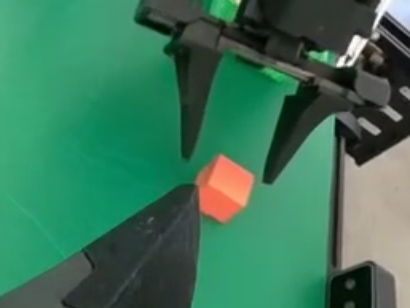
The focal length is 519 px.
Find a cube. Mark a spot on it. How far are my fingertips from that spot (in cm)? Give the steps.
Where the fingertips would meet: at (310, 213), depth ~ 11.0 cm
Cube: at (224, 185), depth ~ 35.4 cm
Ahead = object depth - fingertip depth = 35.4 - 11.0 = 24.4 cm
Right of the fingertips ~ -3.6 cm
Down from the fingertips ~ 2.4 cm
Straight-line distance = sqrt(ahead**2 + right**2 + down**2) = sqrt(24.4**2 + (-3.6)**2 + 2.4**2) = 24.8 cm
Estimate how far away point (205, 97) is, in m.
0.335
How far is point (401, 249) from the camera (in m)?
1.872
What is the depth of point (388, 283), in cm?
37.0
